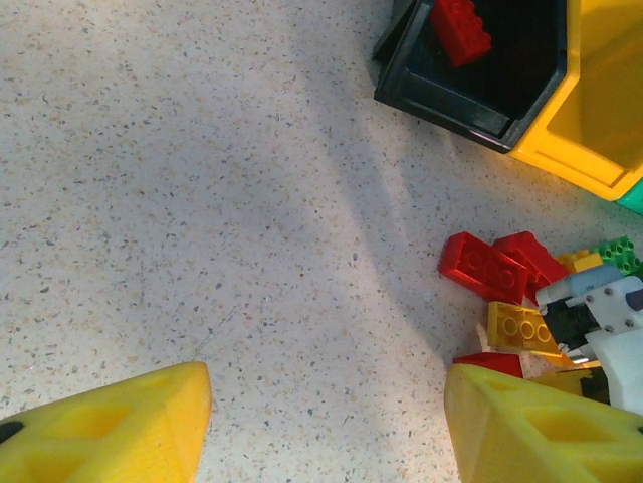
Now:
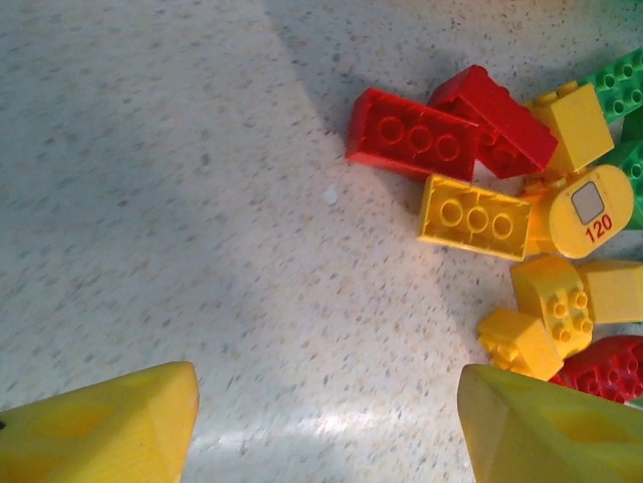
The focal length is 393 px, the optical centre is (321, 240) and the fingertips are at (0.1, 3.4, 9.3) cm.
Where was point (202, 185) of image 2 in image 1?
[349, 273]
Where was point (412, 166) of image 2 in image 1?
[485, 285]
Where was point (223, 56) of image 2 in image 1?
[374, 196]
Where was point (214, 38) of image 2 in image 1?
[370, 184]
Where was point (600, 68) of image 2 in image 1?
[600, 244]
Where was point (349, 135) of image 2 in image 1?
[442, 258]
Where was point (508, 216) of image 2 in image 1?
[546, 326]
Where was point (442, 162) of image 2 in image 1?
[503, 287]
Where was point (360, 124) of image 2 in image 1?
[456, 252]
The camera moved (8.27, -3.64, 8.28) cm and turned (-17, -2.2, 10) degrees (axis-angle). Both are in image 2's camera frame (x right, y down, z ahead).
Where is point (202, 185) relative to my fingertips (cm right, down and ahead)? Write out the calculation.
In image 1: (349, 273)
Lens distortion: small
Without the rotation = (349, 273) rotated by (17, 2.2, -10) degrees = (360, 149)
Shift in x = 360 - 202 = 158 px
Pixels from centre = 360 - 321 = 39 px
Depth = (focal length × move right - pixels from centre × move ahead) / shift = (393 × 8.27 - 39 × 8.28) / 158 = (3250.11 - 322.92) / 158 = 2927.19 / 158 = 18.5 cm
Right of the camera = (x - centre x) × depth / focal length = (202 - 321) × 18.5 / 393 = -5.6 cm
Down from the camera = (y - centre y) × depth / focal length = (185 - 240) × 18.5 / 393 = -2.6 cm
Offset = (right, down, depth) - fingertips = (-5.6, -2.6, 18.5) - (0.1, 3.4, 9.3) = (-5.7, -6.0, 9.2) cm
If I closed now, would that point be between the fingertips? no
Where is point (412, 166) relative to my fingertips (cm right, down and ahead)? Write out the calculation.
In image 1: (485, 285)
Lens distortion: small
Without the rotation = (485, 285) rotated by (17, 2.2, -10) degrees = (502, 136)
Shift in x = 502 - 412 = 90 px
Pixels from centre = 502 - 321 = 181 px
Depth = (focal length × move right - pixels from centre × move ahead) / shift = (393 × 8.27 - 181 × 8.28) / 90 = (3250.11 - 1498.68) / 90 = 1751.43 / 90 = 19.5 cm
Right of the camera = (x - centre x) × depth / focal length = (412 - 321) × 19.5 / 393 = 4.5 cm
Down from the camera = (y - centre y) × depth / focal length = (166 - 240) × 19.5 / 393 = -3.7 cm
Offset = (right, down, depth) - fingertips = (4.5, -3.7, 19.5) - (0.1, 3.4, 9.3) = (4.4, -7.1, 10.2) cm
If I closed now, would that point be between the fingertips? no
